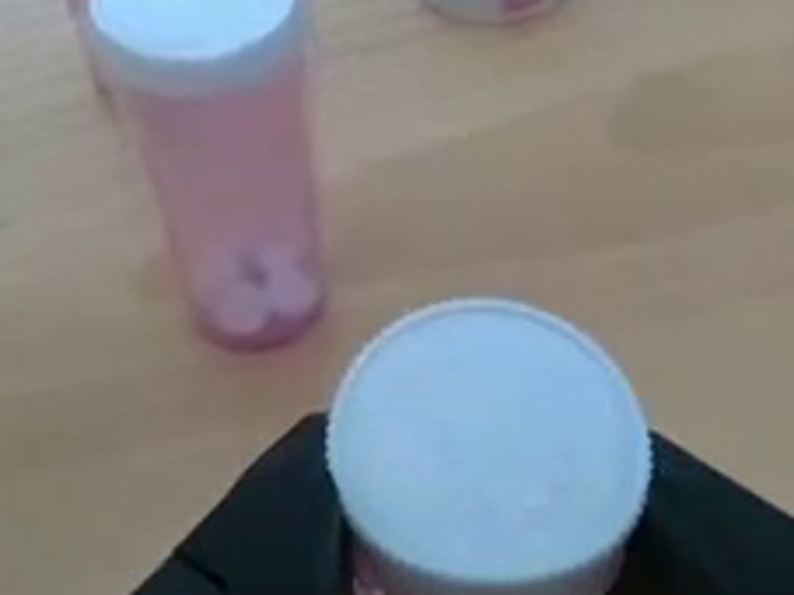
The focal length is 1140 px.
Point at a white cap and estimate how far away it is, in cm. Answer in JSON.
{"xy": [487, 432], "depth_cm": 9.1}
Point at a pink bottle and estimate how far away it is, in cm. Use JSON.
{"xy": [201, 29], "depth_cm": 14.1}
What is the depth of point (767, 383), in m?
0.174
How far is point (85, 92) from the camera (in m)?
0.228
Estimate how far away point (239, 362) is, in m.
0.182
